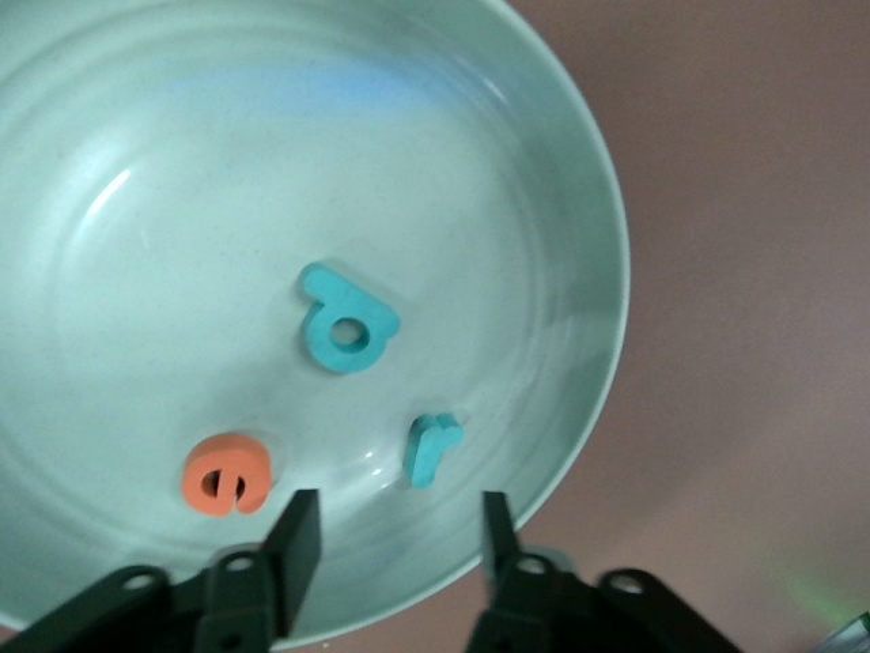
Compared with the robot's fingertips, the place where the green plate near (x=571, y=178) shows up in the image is higher.
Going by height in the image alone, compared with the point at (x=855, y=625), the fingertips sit higher.
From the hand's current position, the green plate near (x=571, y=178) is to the right.
